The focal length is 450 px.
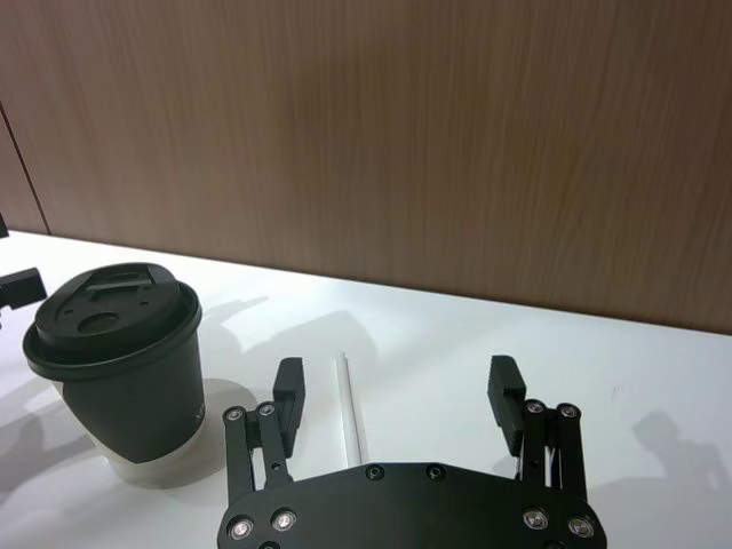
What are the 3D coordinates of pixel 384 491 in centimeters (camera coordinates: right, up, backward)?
(0.4, -5.2, -10.8)

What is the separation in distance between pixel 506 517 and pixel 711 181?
0.336 meters

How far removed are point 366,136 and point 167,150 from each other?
0.738 feet

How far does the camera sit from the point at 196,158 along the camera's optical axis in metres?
0.465

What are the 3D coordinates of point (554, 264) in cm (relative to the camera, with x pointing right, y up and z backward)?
(16.3, 0.9, -39.4)

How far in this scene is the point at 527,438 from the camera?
0.461ft

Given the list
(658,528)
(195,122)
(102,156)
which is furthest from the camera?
(102,156)

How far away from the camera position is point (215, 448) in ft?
0.949

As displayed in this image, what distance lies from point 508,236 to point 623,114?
0.412 feet

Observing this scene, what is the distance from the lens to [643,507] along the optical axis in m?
0.254

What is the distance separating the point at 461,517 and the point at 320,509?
0.032 m

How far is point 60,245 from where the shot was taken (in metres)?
0.578

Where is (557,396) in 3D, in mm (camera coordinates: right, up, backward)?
(139, -89, -328)

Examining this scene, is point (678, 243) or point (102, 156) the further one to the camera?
point (102, 156)

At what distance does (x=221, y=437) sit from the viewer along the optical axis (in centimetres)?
29.7

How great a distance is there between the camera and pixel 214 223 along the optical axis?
19.68 inches

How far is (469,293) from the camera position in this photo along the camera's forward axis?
0.437 m

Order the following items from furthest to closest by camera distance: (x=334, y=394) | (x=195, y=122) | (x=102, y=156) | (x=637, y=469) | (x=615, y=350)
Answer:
1. (x=102, y=156)
2. (x=195, y=122)
3. (x=615, y=350)
4. (x=334, y=394)
5. (x=637, y=469)

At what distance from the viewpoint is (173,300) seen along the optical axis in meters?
0.249

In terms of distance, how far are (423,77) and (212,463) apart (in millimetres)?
319

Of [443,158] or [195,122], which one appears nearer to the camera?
[443,158]

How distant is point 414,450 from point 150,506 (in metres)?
0.159

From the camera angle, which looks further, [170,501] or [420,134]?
[420,134]
